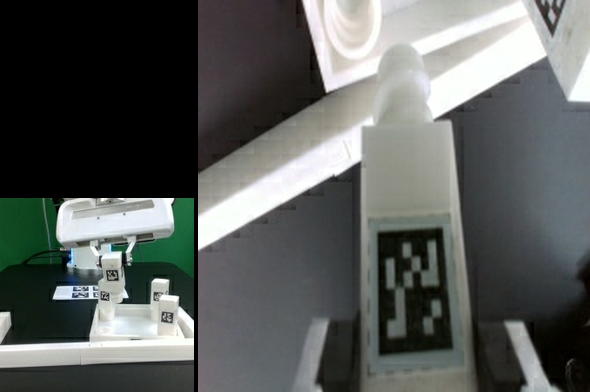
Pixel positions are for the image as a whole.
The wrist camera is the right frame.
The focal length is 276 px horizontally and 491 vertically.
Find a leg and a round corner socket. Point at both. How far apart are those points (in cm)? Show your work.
Leg: at (408, 228), depth ≈ 8.6 cm
Round corner socket: at (352, 32), depth ≈ 17.0 cm
Difference across the image ≈ 6.9 cm
Depth difference = 17.0 - 8.6 = 8.4 cm
Distance = √(difference across the image² + depth difference²) = √(6.9² + 8.4²) = 10.9 cm
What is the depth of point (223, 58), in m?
0.20
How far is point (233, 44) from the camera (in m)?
0.19
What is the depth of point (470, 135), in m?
0.26
